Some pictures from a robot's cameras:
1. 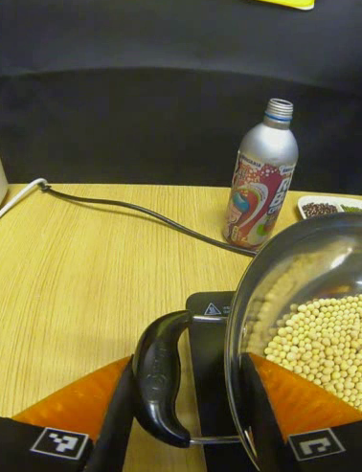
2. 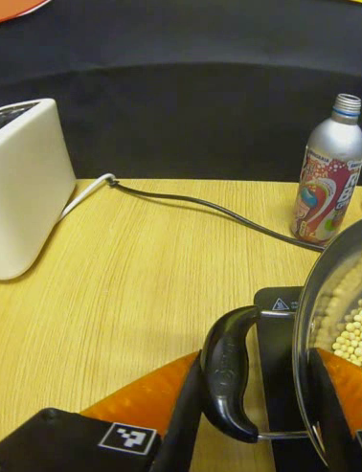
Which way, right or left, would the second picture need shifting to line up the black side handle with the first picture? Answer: left
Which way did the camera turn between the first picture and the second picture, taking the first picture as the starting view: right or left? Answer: left
